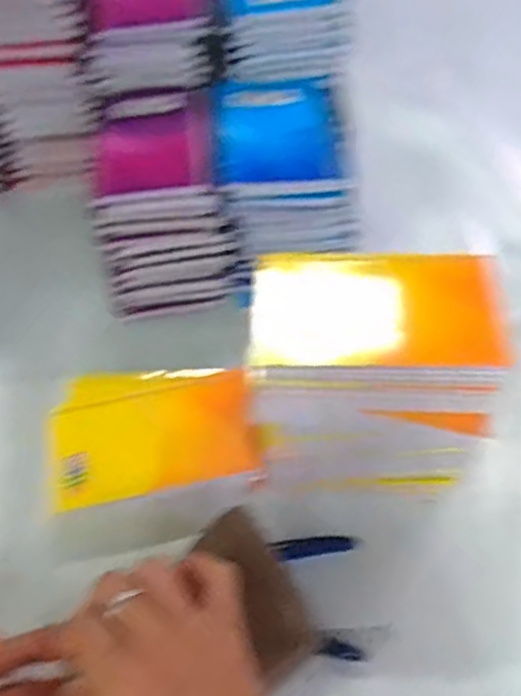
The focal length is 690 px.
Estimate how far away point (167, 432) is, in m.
0.46
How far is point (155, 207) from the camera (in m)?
0.53
